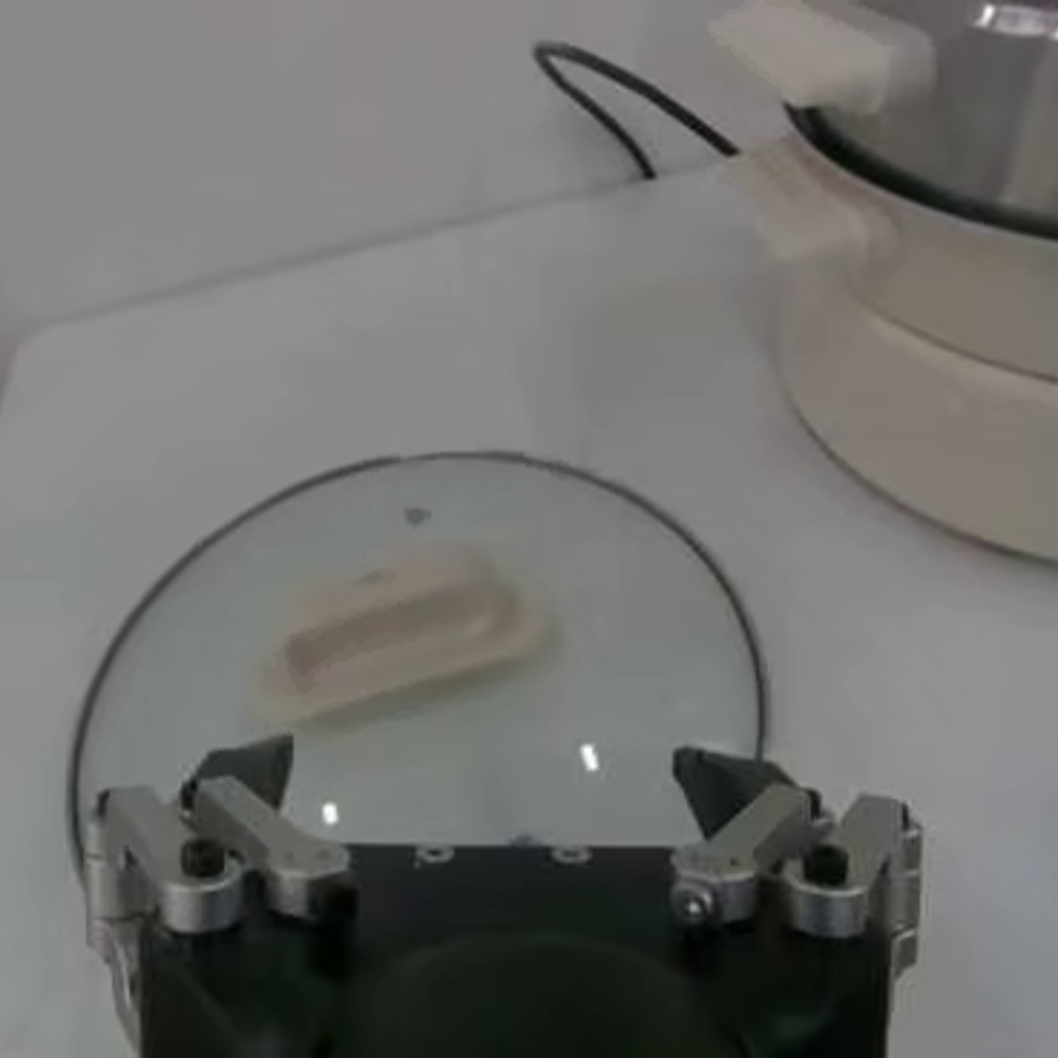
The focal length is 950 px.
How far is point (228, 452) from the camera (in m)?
0.517
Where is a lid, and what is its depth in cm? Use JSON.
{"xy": [461, 616], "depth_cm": 36.4}
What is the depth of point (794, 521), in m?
0.426
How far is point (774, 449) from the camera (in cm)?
46.0
